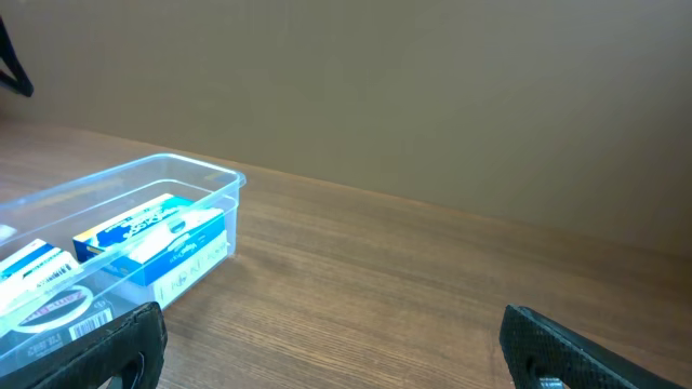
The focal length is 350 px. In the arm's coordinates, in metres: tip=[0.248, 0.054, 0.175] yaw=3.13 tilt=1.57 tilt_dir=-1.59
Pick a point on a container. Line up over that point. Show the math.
Container: at (61, 211)
Where the gripper would land: below the image
Error right in the image ≈ -0.259 m
Error up in the image ≈ 0.223 m
Image right, in the arm's axes = (cos(yaw), sin(yaw)) = (cos(3.13), sin(3.13)) = (-1.000, 0.012)
Image up, in the arm's axes = (-sin(yaw), cos(yaw)) = (-0.012, -1.000)
Move = error right * image right + error up * image up = -0.259 * (-1.000, 0.012) + 0.223 * (-0.012, -1.000) = (0.256, -0.226) m
Target = tip + move = (0.248, 0.054) + (0.256, -0.226) = (0.504, -0.172) m
Length of the move = sqrt(0.256^2 + (-0.226)^2) = 0.341 m
Already lined up (within 0.02 m)? 0.341 >= 0.02, so no
